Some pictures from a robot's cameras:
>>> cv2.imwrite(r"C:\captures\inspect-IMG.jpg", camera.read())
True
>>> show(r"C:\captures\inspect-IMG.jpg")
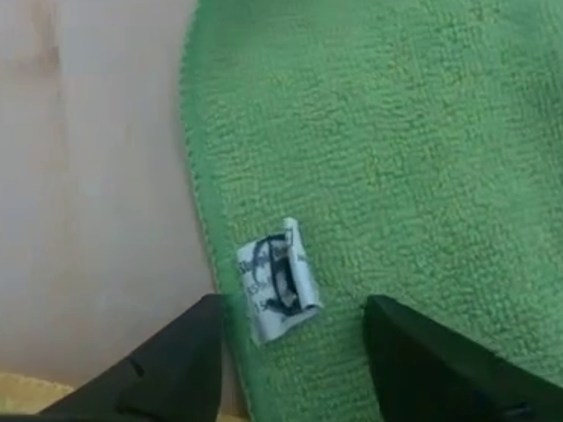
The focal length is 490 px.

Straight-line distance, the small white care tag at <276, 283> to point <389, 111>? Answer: 5.0 cm.
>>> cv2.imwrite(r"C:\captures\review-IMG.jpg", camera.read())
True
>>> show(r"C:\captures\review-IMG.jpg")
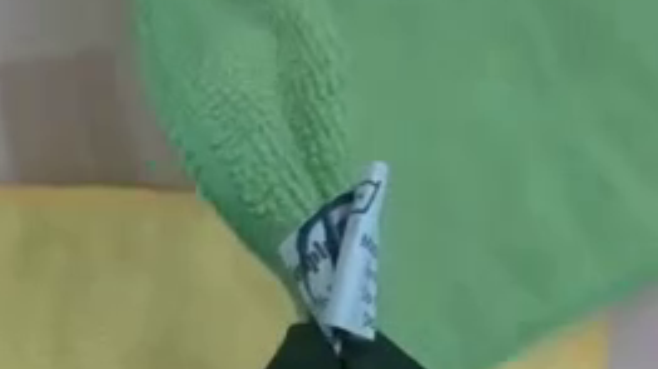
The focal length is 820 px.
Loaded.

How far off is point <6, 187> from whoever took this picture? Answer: 23.8 cm.
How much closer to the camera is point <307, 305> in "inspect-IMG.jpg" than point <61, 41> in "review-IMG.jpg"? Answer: 14.7 cm.
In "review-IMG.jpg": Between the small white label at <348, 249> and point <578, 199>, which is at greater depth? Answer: Point <578, 199>.
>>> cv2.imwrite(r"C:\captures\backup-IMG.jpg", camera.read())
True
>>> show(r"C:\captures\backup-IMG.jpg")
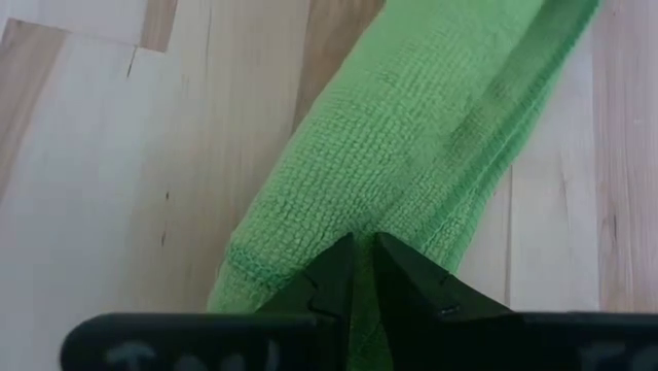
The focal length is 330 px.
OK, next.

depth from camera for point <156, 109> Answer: 9.6 cm.
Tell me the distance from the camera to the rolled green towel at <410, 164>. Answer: 10.1 cm.
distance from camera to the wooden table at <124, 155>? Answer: 9.2 cm.
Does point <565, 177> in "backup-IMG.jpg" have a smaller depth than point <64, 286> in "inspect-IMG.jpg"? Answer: No.
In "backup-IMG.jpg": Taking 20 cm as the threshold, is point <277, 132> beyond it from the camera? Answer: No.
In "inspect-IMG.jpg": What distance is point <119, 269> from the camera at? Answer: 10.4 cm.
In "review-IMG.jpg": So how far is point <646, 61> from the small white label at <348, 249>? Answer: 24.2 cm.
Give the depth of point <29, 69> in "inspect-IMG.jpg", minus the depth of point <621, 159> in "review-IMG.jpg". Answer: -19.0 cm.
